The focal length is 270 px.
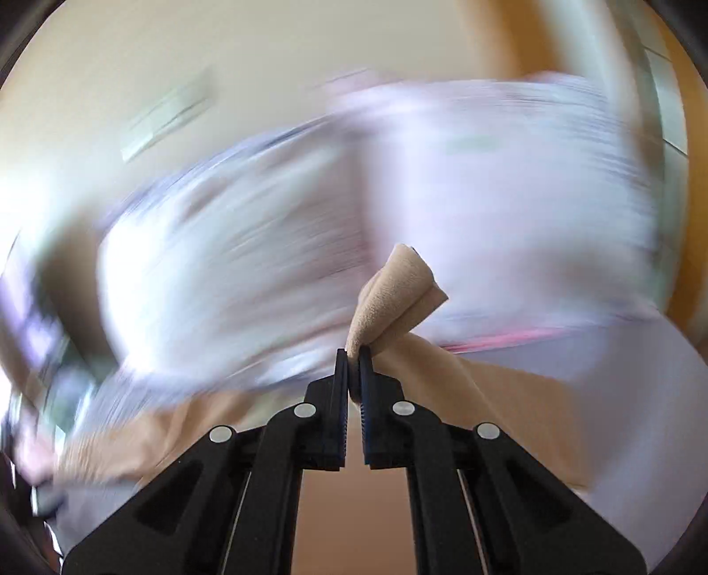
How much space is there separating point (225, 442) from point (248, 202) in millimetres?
220

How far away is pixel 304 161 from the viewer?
0.227 meters

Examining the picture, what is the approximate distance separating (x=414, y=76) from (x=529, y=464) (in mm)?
303

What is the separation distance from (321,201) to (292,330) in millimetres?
131

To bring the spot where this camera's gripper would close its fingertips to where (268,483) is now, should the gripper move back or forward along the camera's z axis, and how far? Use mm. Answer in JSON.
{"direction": "back", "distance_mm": 83}

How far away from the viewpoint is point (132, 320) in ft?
0.921

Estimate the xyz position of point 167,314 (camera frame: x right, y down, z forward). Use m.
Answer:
(-0.212, 0.024, 0.264)

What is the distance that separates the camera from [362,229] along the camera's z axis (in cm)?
26.2

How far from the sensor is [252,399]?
0.312 meters

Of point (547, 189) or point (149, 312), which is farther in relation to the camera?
point (149, 312)

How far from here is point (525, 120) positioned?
0.170 meters

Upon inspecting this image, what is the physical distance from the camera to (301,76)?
0.771ft

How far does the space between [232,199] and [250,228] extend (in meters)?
0.035

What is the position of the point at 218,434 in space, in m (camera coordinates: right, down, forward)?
(-0.037, 0.040, 0.063)

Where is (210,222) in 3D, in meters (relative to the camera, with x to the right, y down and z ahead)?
(-0.136, -0.070, 0.235)

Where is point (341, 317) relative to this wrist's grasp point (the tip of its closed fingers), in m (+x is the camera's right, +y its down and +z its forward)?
(-0.010, -0.012, 0.149)

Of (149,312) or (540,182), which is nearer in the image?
(540,182)

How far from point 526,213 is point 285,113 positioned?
264 mm

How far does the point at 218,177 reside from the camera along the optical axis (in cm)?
22.8

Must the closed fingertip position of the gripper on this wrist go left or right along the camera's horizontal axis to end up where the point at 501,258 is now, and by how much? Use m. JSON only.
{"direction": "right", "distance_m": 0.128}

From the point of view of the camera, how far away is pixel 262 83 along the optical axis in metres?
0.248

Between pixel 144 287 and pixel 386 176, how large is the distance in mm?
300

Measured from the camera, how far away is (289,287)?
25.9cm

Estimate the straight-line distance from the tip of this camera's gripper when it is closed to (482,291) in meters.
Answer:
0.152
